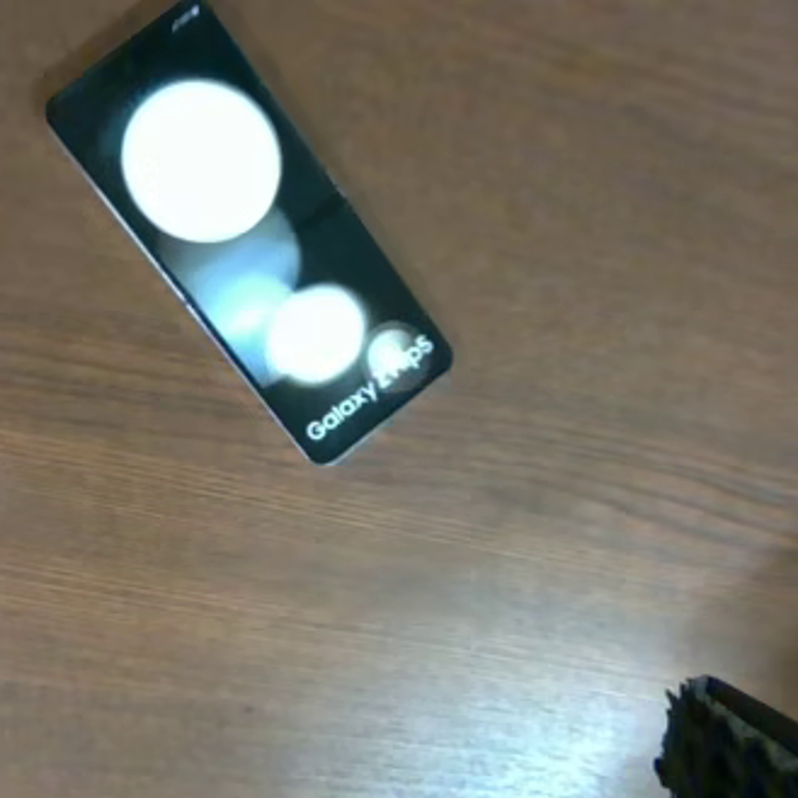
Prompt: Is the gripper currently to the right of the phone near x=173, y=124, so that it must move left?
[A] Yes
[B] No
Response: A

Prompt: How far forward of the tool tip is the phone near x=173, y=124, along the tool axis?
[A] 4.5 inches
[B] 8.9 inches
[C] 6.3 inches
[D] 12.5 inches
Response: B

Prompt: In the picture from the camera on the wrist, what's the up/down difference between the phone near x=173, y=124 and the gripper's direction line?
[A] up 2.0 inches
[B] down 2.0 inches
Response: A

